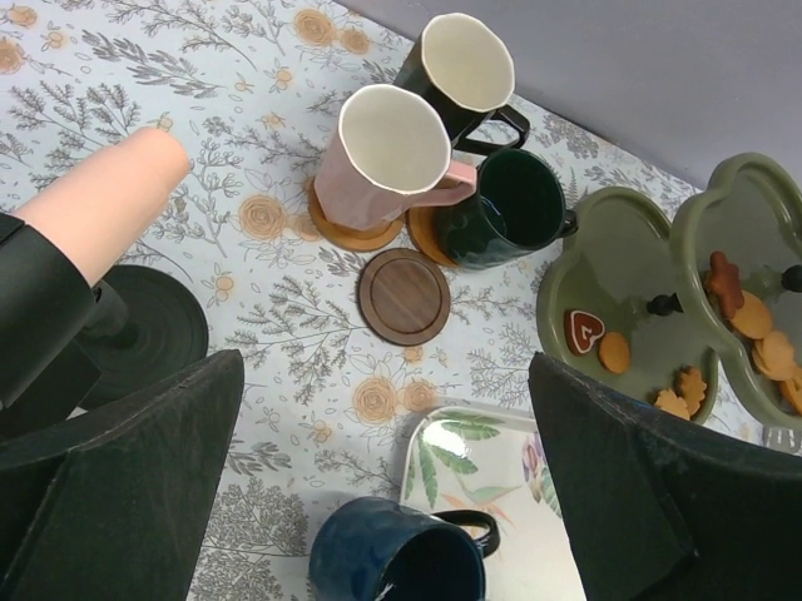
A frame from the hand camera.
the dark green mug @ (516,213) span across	11.6 centimeters
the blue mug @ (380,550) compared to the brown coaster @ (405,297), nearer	the blue mug
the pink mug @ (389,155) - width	9.7 centimeters
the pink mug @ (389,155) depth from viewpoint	38.0 centimeters
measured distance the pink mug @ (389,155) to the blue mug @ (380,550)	27.5 centimeters
